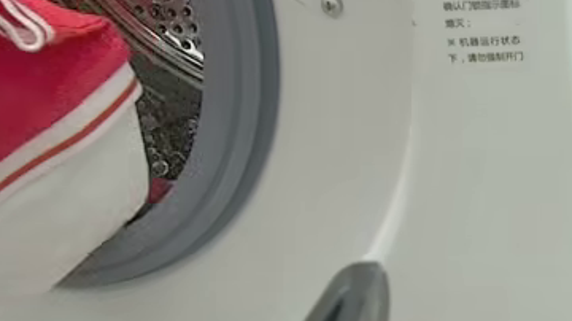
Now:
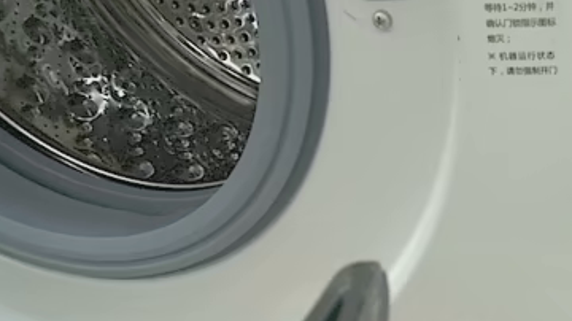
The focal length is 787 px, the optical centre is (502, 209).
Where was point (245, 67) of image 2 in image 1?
[203, 57]
